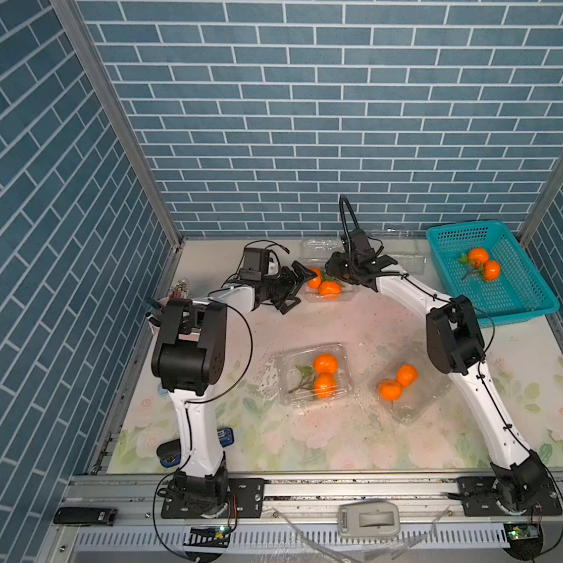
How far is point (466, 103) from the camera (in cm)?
91.6
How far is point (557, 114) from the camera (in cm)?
94.5
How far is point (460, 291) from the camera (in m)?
1.104
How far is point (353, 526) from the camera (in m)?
0.693
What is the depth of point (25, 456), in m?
0.657
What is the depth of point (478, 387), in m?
0.672
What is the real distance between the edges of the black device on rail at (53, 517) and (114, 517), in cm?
11.2
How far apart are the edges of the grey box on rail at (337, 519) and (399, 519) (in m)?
0.117
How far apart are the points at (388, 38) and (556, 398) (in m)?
0.938
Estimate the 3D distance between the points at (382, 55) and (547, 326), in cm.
84.1
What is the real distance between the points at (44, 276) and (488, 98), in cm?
106.4
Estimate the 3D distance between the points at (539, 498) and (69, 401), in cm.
100.1
